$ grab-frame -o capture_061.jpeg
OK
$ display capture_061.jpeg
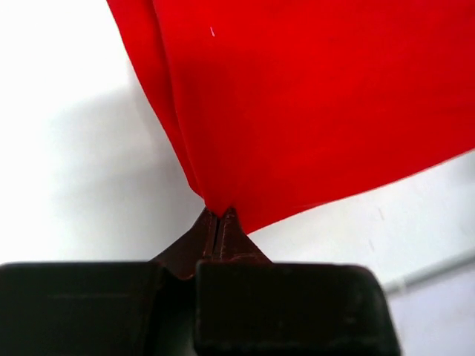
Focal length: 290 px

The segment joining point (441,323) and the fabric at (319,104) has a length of three hundred fifty-nine millimetres.
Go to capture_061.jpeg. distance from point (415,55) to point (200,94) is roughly one hundred fifty-three millimetres
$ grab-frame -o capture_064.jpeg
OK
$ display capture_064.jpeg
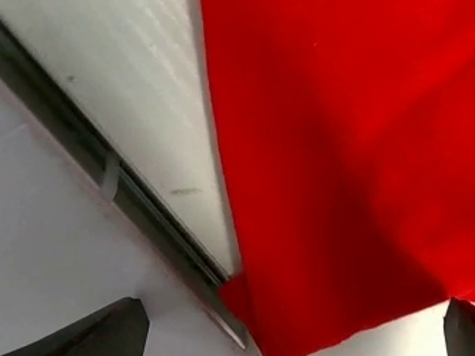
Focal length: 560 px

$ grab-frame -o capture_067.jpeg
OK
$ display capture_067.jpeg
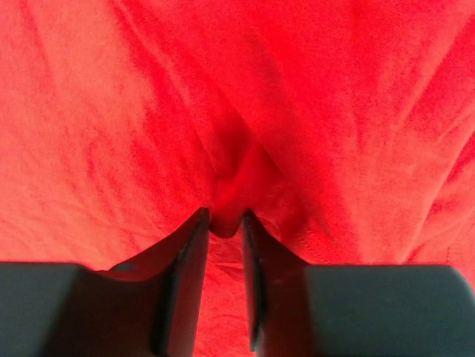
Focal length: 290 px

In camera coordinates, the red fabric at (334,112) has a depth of one hundred twelve millimetres.
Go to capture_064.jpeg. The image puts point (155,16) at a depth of one hundred twenty-three millimetres.
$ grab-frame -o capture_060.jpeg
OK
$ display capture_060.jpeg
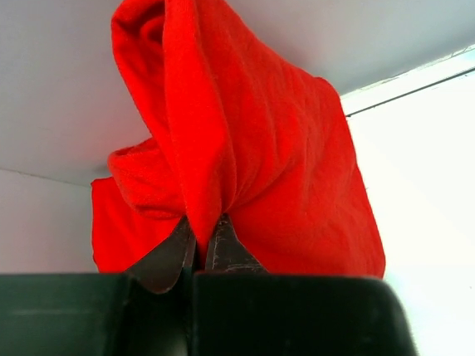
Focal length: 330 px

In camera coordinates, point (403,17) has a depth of two hundred ninety millimetres.
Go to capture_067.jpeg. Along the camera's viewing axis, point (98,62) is one hundred nineteen millimetres out.
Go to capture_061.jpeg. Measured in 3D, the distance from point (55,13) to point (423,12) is two hundred twenty millimetres.
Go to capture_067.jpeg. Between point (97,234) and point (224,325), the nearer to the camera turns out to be point (97,234).
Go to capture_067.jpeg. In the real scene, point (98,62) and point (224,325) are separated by one hundred eighty-six millimetres, point to point.
